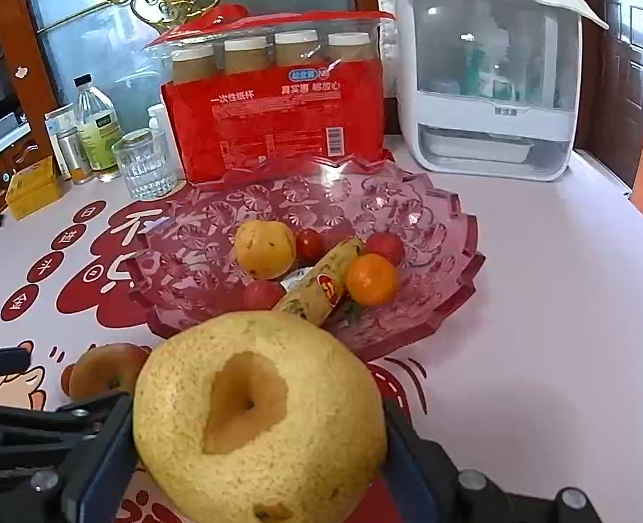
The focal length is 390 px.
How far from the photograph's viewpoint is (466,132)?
1.531 feet

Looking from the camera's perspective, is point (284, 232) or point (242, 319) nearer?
point (242, 319)

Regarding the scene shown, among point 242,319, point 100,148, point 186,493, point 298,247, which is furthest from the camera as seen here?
point 100,148

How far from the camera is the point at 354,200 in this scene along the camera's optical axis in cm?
38.9

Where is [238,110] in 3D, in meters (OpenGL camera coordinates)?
(-0.099, 0.195, -0.459)

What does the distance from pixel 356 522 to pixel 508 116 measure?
46.7cm

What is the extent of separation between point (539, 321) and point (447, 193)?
0.14 m

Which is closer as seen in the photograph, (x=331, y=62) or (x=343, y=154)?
(x=331, y=62)

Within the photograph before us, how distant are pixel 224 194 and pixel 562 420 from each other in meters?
0.36

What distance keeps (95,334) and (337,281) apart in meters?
0.23

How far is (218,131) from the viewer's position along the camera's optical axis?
0.47 m

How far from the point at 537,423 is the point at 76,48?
879mm

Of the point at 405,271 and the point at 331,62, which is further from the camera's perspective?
the point at 331,62

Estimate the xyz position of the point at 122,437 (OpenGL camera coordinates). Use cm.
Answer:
(-5.0, -4.5, -8.2)

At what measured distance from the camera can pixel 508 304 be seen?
0.31 meters

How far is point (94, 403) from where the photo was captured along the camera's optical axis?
153 millimetres

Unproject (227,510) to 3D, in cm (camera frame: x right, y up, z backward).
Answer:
(-2.0, -5.6, -7.2)

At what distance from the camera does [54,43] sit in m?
0.54

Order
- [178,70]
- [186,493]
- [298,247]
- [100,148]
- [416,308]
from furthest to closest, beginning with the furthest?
[100,148] → [178,70] → [298,247] → [416,308] → [186,493]

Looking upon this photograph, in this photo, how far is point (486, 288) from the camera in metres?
0.33

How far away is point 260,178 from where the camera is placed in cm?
39.6

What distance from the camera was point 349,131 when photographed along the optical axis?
1.628 ft

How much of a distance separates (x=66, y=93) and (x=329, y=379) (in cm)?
82.1
